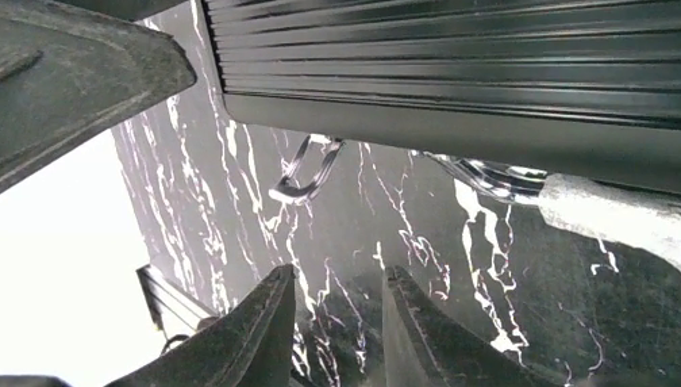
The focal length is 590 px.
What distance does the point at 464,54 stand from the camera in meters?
0.13

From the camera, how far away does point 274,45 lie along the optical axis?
19.9cm

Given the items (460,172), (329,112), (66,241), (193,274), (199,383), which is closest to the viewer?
(199,383)

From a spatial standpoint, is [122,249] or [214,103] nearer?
[214,103]

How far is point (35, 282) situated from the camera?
0.70 m

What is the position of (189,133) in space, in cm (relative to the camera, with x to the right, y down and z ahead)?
(-12.2, -4.8, 47.5)

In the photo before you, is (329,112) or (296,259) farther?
(296,259)

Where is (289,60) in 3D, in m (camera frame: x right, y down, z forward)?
(-0.017, -0.044, 0.194)

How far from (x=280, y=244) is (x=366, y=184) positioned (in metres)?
0.13

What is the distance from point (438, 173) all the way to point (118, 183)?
0.59 m

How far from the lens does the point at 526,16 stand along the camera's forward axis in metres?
0.12

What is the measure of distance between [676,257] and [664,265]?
19 mm

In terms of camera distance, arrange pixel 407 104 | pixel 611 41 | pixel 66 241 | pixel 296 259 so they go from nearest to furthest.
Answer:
pixel 611 41, pixel 407 104, pixel 296 259, pixel 66 241

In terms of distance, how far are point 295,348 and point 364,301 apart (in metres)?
0.13

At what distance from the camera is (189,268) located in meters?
0.61

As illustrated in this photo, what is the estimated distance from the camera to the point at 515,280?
23.3 centimetres

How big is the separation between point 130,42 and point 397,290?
0.277 ft

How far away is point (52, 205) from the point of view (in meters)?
0.70

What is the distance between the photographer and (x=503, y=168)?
0.21 m

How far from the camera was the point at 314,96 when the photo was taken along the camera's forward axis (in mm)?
188

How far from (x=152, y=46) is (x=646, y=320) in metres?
0.17

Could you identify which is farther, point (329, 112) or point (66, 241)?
point (66, 241)

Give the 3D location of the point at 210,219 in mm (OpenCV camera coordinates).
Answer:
(-112, 23, 504)
